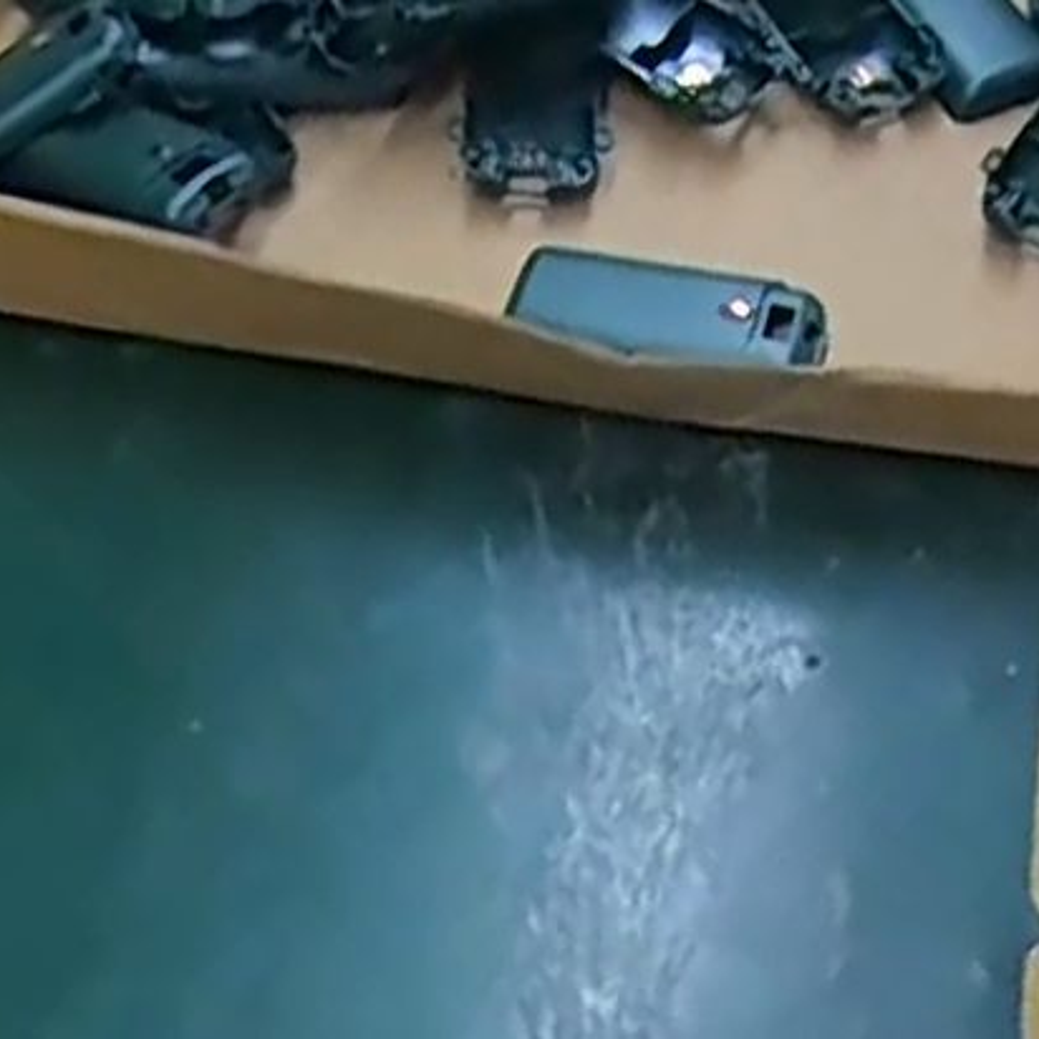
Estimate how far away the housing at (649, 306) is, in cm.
54.0
